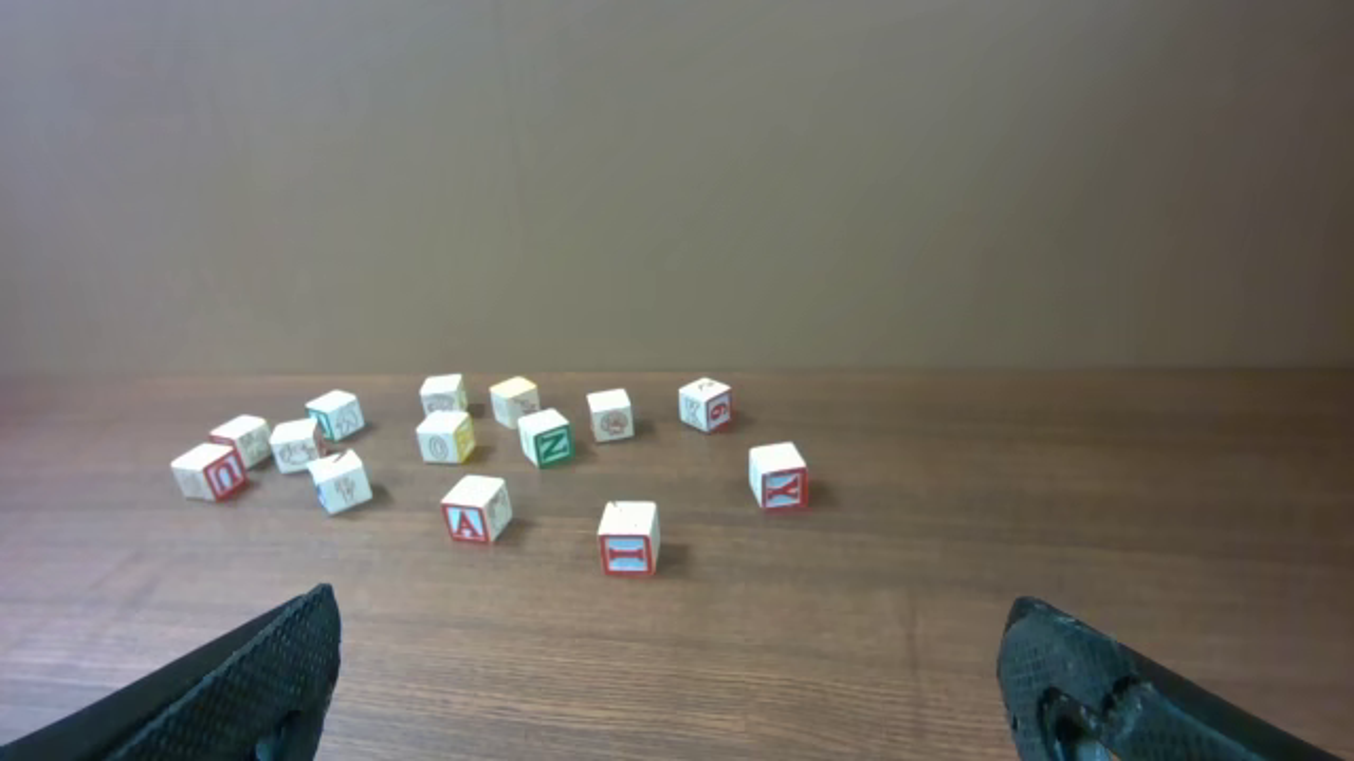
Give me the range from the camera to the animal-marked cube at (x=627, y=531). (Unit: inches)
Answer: The depth is 14.8 inches.
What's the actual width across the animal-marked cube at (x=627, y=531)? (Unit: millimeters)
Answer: Close to 33 millimeters.
